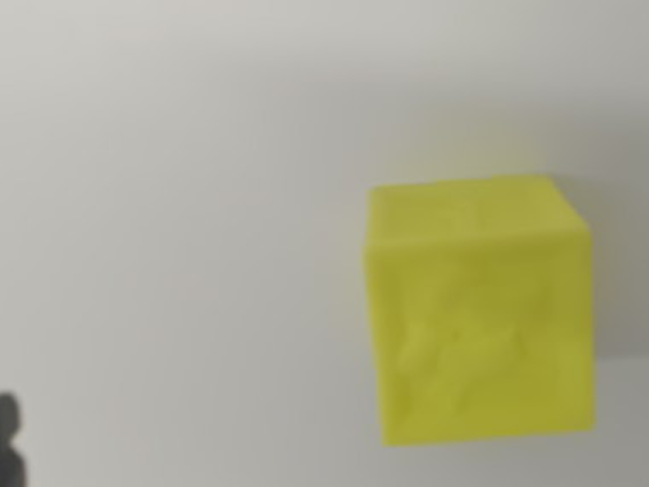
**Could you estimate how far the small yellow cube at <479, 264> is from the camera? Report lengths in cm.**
20.9

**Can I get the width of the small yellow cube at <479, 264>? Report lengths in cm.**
5.4

